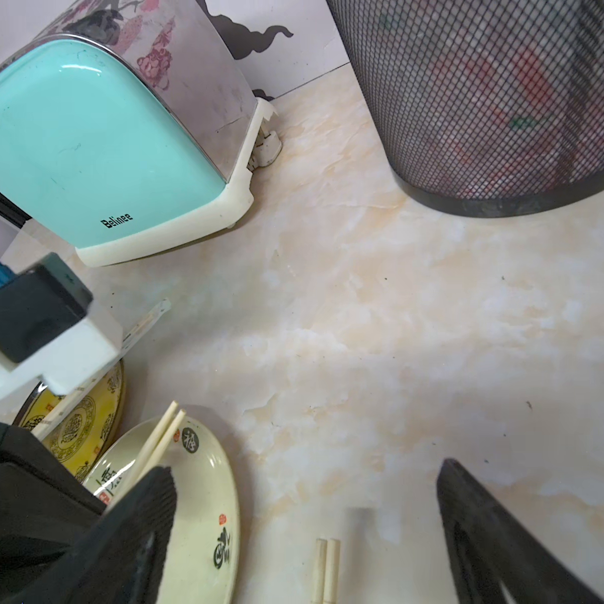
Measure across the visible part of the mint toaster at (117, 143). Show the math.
Actual size ≈ 27.9 cm
Edge pixels: (30, 216), (229, 52)
Size in the image = √((229 - 30)² + (216 - 52)²) = 258 px
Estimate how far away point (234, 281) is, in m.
0.322
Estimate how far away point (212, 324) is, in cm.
30.4
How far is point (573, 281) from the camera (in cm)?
19.0
